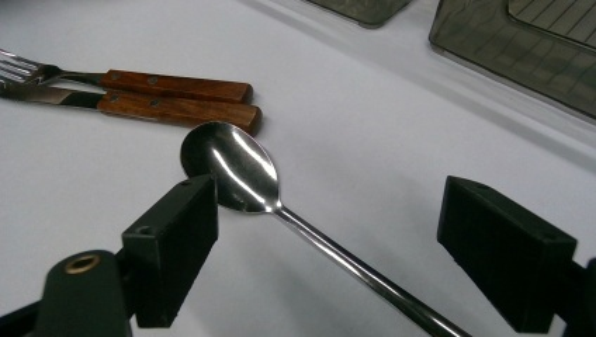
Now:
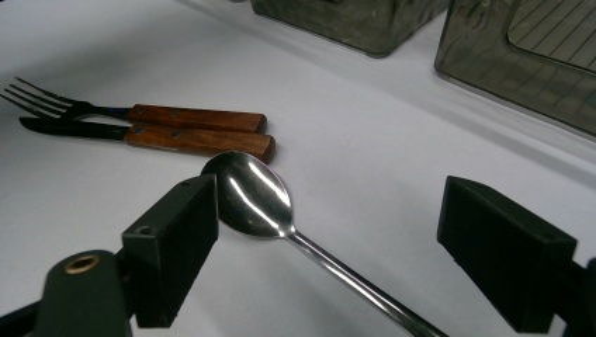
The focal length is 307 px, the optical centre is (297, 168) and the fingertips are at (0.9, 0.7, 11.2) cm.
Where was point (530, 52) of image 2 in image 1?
[529, 24]
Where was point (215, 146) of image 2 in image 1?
[198, 117]
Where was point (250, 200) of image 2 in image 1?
[235, 173]
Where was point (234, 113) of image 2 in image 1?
[218, 81]
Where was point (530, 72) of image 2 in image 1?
[527, 46]
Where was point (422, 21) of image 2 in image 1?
out of view
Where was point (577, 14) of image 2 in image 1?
out of view
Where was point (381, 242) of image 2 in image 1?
[371, 218]
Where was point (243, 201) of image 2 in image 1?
[228, 174]
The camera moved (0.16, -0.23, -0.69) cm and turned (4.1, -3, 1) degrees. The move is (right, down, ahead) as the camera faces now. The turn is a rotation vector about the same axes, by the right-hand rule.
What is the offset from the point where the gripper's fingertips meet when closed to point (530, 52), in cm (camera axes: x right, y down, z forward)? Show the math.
Match in image 1: (529, 24)
Lens distortion: small
Corrected for the turn = (529, 24) rotated by (-4.1, 3, -1) degrees = (545, 41)
Shift in x = 545 − 530 = 15 px
Pixels from centre = 545 − 297 = 248 px
Depth = (focal length × move right − pixels from centre × move ahead) ÷ shift = (307 × 0.16 − 248 × (-0.69)) ÷ 15 = (49.12 − (-171.12)) ÷ 15 = 220.24 ÷ 15 = 14.7 cm
Right of the camera ≈ 11.3 cm
Down from the camera ≈ -5.6 cm
From the fingertips = (right, down, depth) − fingertips = (11.3, -5.6, 14.7) − (0.9, 0.7, 11.2) = (10.4, -6.3, 3.5) cm
Is that point where the fingertips would close? no
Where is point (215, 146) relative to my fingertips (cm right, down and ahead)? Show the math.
Match in image 1: (198, 117)
Lens distortion: small
Corrected for the turn = (198, 117) rotated by (-4.1, 3, -1) degrees = (216, 142)
Shift in y = 142 − 146 = -4 px, too small to triangulate
Depth by eye ≈ 17.0 cm
Right of the camera = (x − centre x) × depth ÷ focal length = (215 − 297) × 17.0 ÷ 307 = -4.5 cm
Down from the camera = (y − centre y) × depth ÷ focal length = (146 − 168) × 17.0 ÷ 307 = -1.2 cm
From the fingertips = (right, down, depth) − fingertips = (-4.5, -1.2, 17.0) − (0.9, 0.7, 11.2) = (-5.4, -1.9, 5.8) cm
Is that point where the fingertips would close? no
